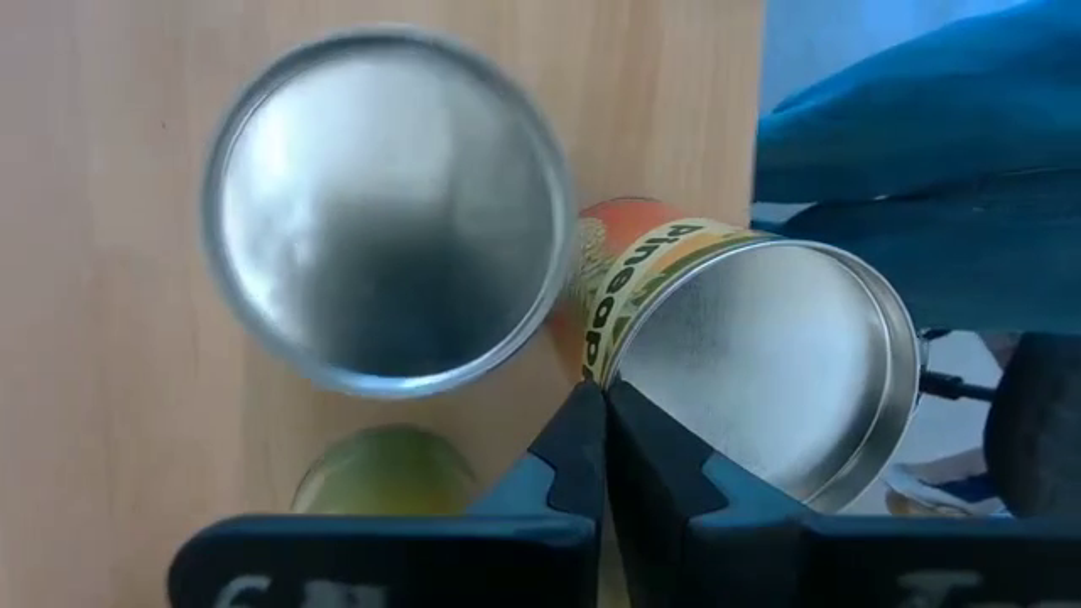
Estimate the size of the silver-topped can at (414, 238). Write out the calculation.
Actual size: about 6.8 cm
Endpoints: (255, 80), (521, 345)
Apparent size = sqrt((521 - 255)^2 + (345 - 80)^2) = 375 px
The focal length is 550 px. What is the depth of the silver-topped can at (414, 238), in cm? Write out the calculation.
Distance from the camera = focal length * actual size / apparent size = 550 * 6.8 / 375 = 10.0 cm
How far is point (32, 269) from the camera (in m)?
0.282
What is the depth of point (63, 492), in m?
0.294
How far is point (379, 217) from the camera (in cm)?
10.4
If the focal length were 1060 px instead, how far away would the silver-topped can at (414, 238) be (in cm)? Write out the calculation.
Distance from the camera = focal length * actual size / apparent size = 1060 * 6.8 / 375 = 19.2 cm
